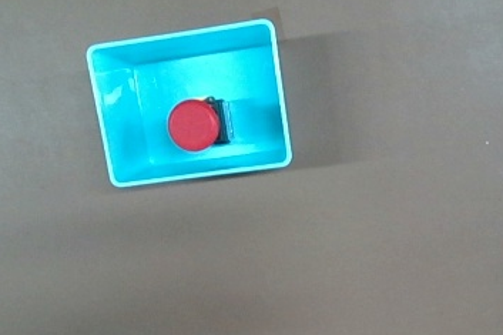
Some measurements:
Would the button at 193,126 be narrow enough for fingers opened to 0.6 in?
no

To get the button at 193,126 to the bin at 183,39, which way does it have to go in the frame: down or up?
up

